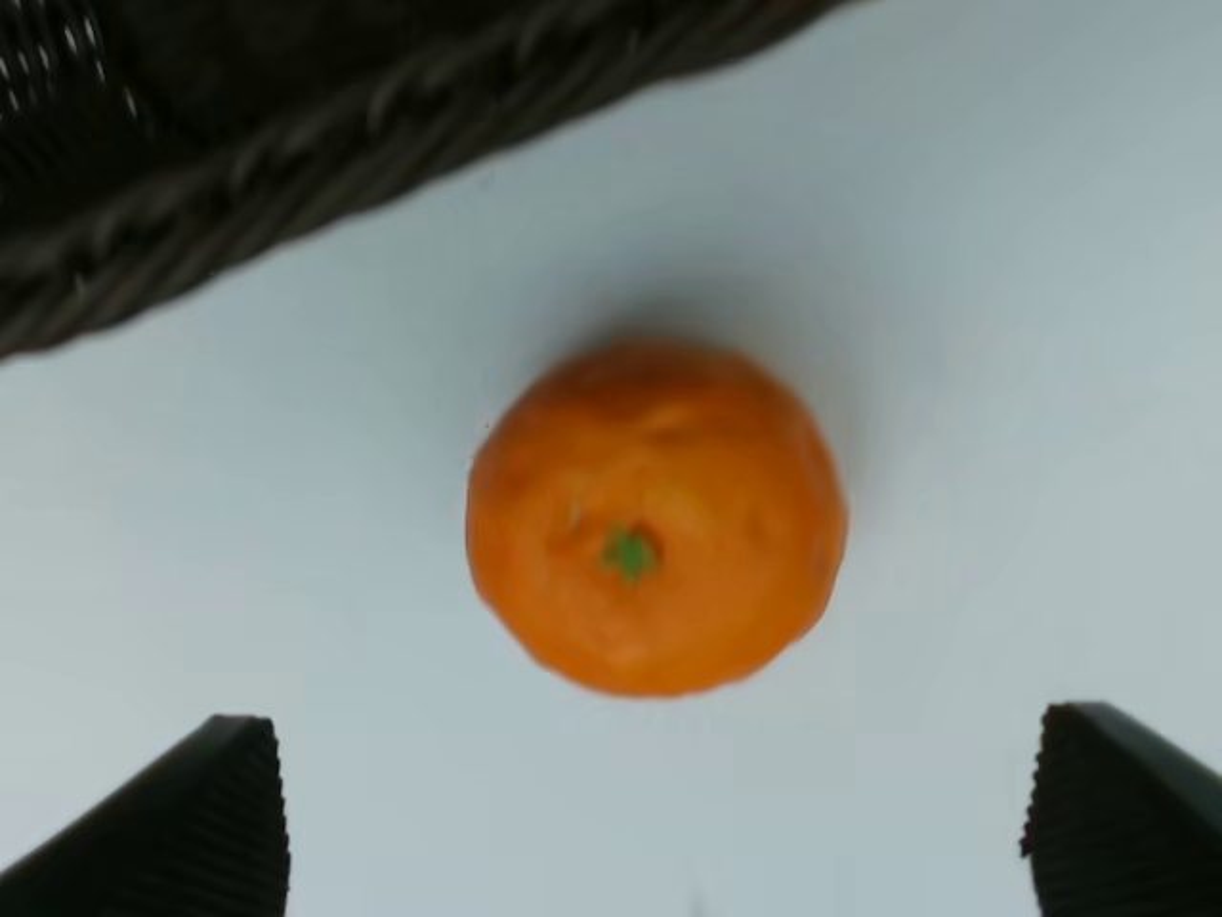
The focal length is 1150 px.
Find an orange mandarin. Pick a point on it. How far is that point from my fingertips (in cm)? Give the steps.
Where the fingertips would meet: pixel (650, 749), depth ≈ 12.4 cm
Orange mandarin: pixel (653, 516), depth ≈ 20.3 cm
Ahead = object depth - fingertip depth = 20.3 - 12.4 = 7.9 cm
Right of the fingertips ≈ 0.3 cm
Down from the fingertips ≈ -2.1 cm
Distance = sqrt(ahead^2 + right^2 + down^2) = sqrt(7.9^2 + 0.3^2 + (-2.1)^2) = 8.2 cm
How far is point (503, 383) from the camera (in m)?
0.26
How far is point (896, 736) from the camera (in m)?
0.26
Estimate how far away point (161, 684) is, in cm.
28.7
